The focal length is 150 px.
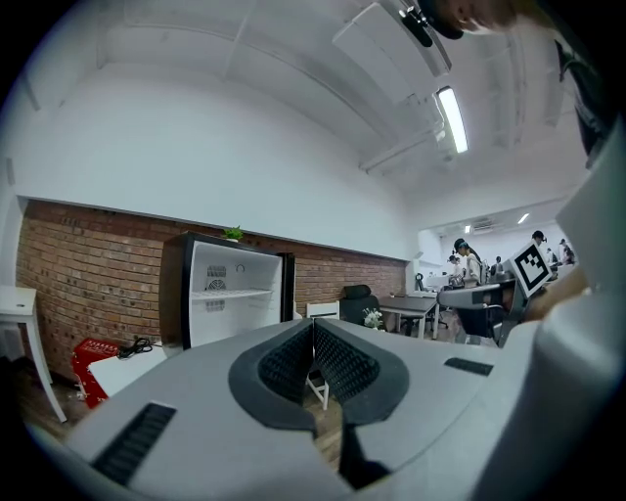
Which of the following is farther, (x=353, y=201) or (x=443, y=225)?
(x=443, y=225)

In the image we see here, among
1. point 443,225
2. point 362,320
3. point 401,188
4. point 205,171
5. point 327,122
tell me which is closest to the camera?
point 205,171

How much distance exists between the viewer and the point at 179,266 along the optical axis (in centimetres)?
30.0

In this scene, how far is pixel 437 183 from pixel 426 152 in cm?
97.7

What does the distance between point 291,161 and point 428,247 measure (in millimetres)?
3937

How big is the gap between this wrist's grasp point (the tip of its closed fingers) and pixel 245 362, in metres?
0.070

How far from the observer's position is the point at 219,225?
2.957 feet

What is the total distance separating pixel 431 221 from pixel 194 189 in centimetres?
384.6

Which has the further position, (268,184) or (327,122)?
(327,122)

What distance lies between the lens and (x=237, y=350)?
58 mm

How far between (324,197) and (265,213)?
699 millimetres

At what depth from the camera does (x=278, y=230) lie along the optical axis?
3.809ft

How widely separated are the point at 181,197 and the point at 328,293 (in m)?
1.514

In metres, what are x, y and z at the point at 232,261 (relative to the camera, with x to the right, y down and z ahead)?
(-0.367, 0.063, 0.631)

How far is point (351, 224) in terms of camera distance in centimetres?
174.2

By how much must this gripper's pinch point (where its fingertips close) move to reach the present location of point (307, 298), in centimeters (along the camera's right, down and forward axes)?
(-4.8, 43.2, 125.3)

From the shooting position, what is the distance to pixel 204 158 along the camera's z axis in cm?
85.2

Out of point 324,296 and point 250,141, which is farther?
point 324,296

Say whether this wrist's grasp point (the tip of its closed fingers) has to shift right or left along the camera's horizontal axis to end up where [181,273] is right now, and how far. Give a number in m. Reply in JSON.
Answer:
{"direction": "left", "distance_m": 0.326}

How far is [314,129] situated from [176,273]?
6.895ft

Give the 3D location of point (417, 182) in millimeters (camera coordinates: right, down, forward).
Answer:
(2490, -1556, 2884)

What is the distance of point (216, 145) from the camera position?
2.973ft

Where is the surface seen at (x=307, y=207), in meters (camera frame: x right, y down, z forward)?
(-0.039, -0.383, 1.369)

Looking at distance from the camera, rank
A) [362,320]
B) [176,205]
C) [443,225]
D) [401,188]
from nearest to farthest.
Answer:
[176,205] < [362,320] < [443,225] < [401,188]

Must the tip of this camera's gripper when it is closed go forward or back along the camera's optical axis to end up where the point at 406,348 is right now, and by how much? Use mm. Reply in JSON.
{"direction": "back", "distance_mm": 55}

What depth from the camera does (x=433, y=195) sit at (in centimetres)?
264.4

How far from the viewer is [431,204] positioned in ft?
8.762
